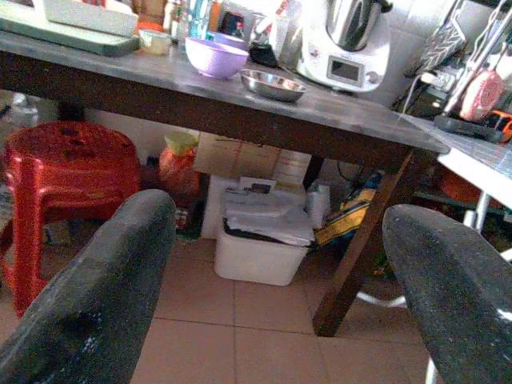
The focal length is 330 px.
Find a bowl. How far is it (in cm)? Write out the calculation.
Position in the image: (218, 60)
Endpoints: (186, 53), (242, 66)
Span in the image = √((242 - 186)² + (66 - 53)²) = 57 px
Physical span ≈ 12.1 cm
Distance from the camera = focal length × physical span / span in the image = 330 × 12.1 / 57 = 70.1 cm
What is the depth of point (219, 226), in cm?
110.5
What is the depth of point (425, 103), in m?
1.130
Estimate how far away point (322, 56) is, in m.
1.004
